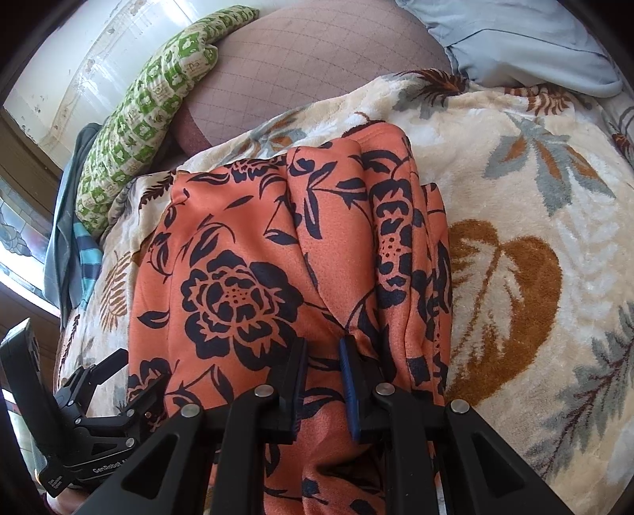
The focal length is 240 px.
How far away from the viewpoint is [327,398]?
10.4cm

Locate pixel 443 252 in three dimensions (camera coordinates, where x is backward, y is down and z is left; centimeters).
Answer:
(-12.2, -1.5, -6.7)

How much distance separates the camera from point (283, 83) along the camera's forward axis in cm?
29.2

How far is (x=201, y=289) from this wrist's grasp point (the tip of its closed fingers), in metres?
0.080

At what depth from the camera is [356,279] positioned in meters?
0.111

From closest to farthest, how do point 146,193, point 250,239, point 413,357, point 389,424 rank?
point 389,424 < point 413,357 < point 250,239 < point 146,193

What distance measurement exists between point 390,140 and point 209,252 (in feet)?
0.449

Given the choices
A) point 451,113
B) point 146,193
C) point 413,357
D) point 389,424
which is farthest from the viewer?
point 146,193

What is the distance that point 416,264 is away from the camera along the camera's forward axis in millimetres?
107

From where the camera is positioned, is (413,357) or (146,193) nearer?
(413,357)

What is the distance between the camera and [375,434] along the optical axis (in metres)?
0.064

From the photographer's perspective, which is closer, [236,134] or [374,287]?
[374,287]

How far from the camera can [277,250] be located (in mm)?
130

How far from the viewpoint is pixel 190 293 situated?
0.137m

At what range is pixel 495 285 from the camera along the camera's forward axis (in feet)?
0.407

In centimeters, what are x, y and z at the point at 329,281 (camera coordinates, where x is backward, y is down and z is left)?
(-11.7, 0.1, -0.4)

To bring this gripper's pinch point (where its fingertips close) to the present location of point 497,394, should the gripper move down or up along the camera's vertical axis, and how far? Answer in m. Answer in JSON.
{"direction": "down", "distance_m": 0.027}

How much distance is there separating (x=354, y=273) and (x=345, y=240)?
0.66 inches

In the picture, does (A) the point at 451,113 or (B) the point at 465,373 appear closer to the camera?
(B) the point at 465,373

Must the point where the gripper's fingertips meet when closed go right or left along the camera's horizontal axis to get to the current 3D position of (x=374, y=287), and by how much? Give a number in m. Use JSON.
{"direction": "right", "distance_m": 0.024}

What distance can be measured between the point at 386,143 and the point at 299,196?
6.7 centimetres

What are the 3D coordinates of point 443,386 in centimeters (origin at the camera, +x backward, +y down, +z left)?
(-10.1, 5.3, -6.0)

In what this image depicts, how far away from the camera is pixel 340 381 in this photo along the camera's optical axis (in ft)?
0.356

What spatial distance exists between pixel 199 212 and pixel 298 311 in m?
0.139

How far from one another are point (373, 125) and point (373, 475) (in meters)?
0.220

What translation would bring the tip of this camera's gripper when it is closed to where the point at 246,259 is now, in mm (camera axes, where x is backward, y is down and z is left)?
(-4, -47, 43)

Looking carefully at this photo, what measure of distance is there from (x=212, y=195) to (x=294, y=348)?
0.515 feet
